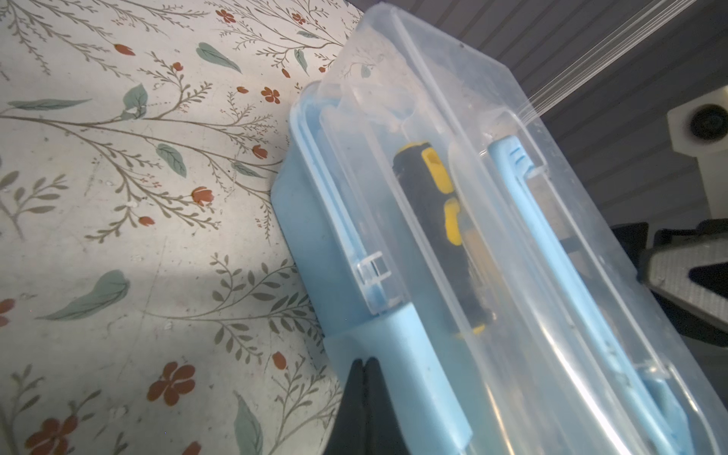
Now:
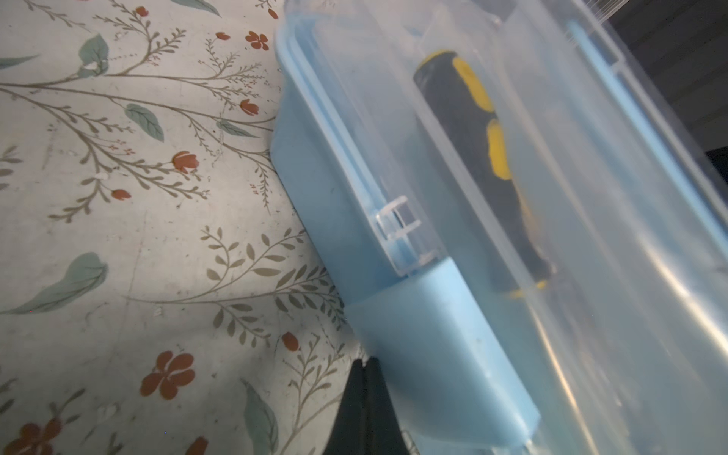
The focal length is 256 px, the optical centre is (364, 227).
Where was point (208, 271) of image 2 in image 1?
[214, 292]
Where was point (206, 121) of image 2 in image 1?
[222, 162]
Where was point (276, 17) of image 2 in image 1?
[289, 77]
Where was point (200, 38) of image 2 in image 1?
[223, 90]
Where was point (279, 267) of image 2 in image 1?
[274, 293]
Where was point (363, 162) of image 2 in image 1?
[356, 218]
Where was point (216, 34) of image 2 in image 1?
[237, 88]
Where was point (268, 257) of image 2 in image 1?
[265, 283]
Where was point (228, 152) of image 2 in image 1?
[239, 189]
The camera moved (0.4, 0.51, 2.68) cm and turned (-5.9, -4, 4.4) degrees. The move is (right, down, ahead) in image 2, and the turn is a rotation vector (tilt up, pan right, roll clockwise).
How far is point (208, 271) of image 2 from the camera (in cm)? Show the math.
Same point in image 1: (214, 292)
Lens distortion: small
Corrected for the turn = (214, 292) rotated by (5.9, 4, -4.4) degrees = (244, 273)
Shift in x = 244 − 208 = 36 px
Pixels from centre = 244 − 364 = -120 px
Depth = (focal length × move right − pixels from centre × move ahead) ÷ shift = (256 × 0.4 − (-120) × 2.68) ÷ 36 = (102.4 − (-321.6)) ÷ 36 = 424 ÷ 36 = 11.8 cm
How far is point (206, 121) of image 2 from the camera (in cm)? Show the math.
Same point in image 1: (222, 162)
Lens distortion: small
Corrected for the turn = (222, 162) rotated by (5.9, 4, -4.4) degrees = (235, 147)
Shift in x = 235 − 206 = 29 px
Pixels from centre = 235 − 364 = -129 px
Depth = (focal length × move right − pixels from centre × move ahead) ÷ shift = (256 × 0.4 − (-129) × 2.68) ÷ 29 = (102.4 − (-345.72)) ÷ 29 = 448.12 ÷ 29 = 15.5 cm
